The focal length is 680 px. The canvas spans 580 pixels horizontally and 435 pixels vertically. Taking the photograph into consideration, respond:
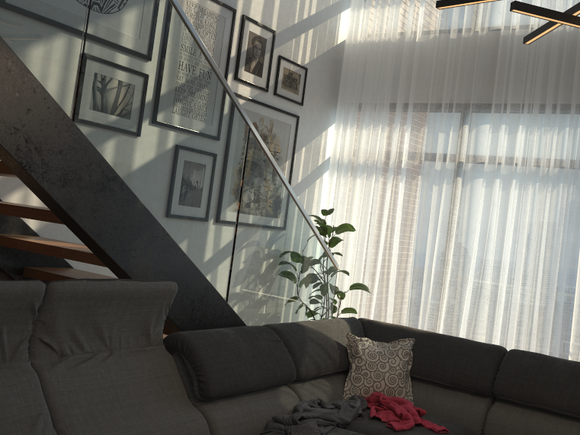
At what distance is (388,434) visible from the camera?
3.07 m

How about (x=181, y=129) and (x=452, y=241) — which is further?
(x=452, y=241)

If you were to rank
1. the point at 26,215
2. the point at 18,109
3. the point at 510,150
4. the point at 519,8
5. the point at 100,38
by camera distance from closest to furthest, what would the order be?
1. the point at 519,8
2. the point at 18,109
3. the point at 100,38
4. the point at 26,215
5. the point at 510,150

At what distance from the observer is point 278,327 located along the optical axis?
11.4ft

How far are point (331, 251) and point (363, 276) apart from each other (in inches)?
14.4

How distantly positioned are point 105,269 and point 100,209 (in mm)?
1663

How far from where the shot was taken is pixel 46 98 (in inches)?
98.2

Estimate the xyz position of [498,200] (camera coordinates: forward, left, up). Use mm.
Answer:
(5203, -1626, 130)

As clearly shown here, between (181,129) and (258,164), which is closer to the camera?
(181,129)

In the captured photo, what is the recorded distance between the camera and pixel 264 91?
540 cm

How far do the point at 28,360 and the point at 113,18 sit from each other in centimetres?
135

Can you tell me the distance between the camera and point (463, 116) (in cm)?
556

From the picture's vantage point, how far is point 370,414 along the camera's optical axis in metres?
3.28

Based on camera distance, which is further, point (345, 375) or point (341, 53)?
point (341, 53)

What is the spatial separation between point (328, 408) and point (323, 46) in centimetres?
366

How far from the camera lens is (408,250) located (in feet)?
18.9

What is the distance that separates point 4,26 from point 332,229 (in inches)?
152

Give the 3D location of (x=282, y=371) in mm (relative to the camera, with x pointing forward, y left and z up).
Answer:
(3216, 34, -724)

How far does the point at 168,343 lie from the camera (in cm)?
295

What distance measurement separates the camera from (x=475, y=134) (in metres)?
5.46

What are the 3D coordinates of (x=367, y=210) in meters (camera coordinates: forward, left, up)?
(5.87, -0.68, 0.06)

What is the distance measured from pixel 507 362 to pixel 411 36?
3208 millimetres

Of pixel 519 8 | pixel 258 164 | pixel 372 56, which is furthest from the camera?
pixel 372 56
